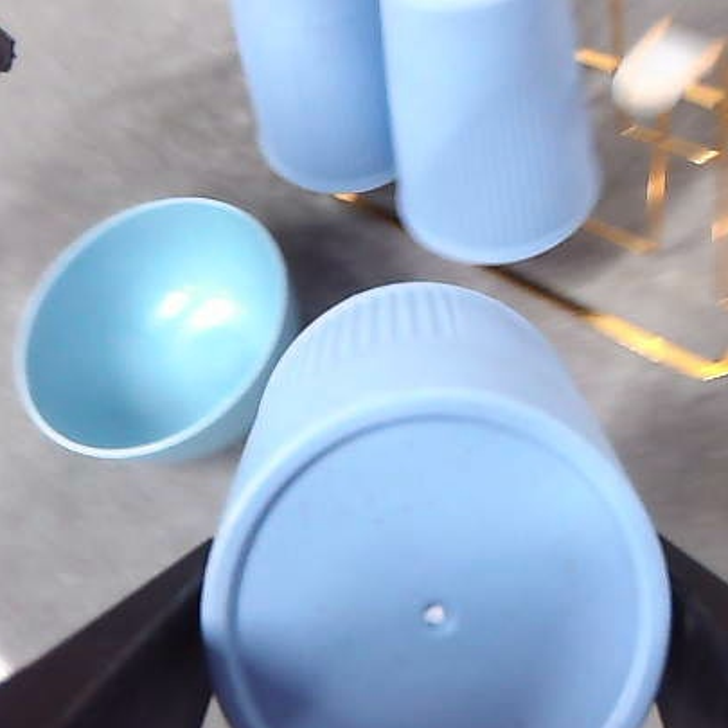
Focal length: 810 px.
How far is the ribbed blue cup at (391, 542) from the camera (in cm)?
9.3
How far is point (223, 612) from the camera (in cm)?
9.3
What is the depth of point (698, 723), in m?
0.096
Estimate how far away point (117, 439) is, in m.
0.340
